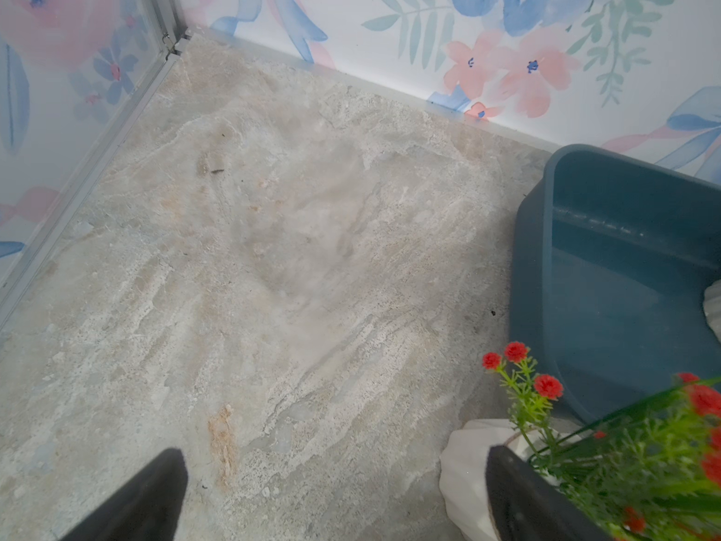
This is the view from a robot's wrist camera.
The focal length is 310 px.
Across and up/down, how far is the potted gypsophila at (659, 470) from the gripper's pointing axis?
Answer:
12.4 cm right; 2.6 cm down
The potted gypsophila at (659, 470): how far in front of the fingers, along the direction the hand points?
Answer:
1.4 cm
